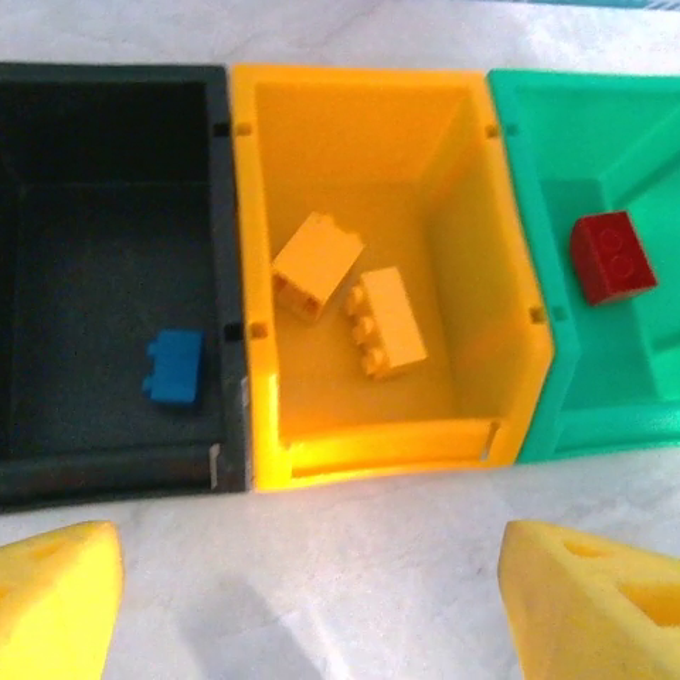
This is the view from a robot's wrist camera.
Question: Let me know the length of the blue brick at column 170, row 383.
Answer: 0.032 metres

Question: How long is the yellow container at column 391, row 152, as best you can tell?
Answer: 0.181 metres

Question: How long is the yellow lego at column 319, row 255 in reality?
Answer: 0.047 metres

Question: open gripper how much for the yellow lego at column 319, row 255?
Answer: 0.031 metres

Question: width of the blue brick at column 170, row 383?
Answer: 0.020 metres

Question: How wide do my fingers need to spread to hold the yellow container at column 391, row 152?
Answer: 0.120 metres

